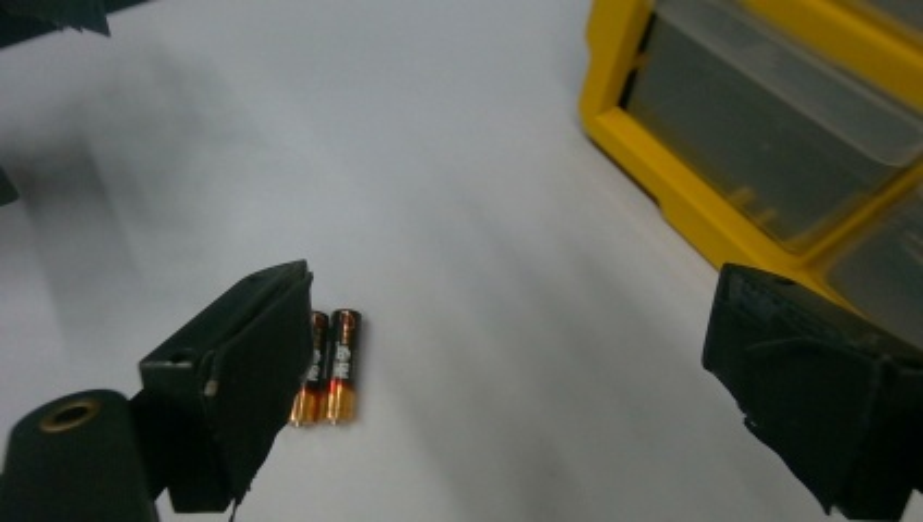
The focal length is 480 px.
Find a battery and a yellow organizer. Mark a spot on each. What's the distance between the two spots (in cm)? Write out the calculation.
Battery: at (340, 362), depth ≈ 20.7 cm
Yellow organizer: at (767, 144), depth ≈ 19.8 cm
Offset in the image plane ≈ 20.5 cm
Depth offset = 20.7 - 19.8 = 0.9 cm
Distance = √(offset in the image plane² + depth offset²) = √(20.5² + 0.9²) = 20.5 cm
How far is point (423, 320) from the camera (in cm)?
22.8
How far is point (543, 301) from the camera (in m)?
0.233
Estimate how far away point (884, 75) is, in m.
0.148
